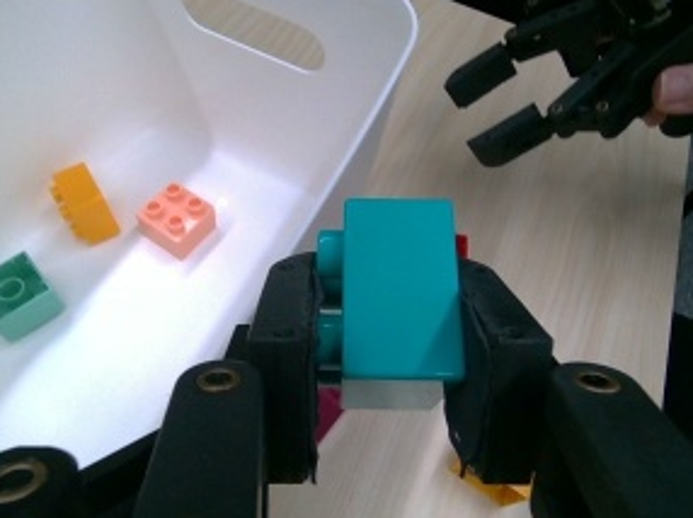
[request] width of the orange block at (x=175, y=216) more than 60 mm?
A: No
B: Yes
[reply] A
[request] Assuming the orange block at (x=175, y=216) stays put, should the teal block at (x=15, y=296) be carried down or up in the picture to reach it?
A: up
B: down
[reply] A
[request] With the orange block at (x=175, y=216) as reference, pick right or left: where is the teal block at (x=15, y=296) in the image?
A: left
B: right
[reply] A
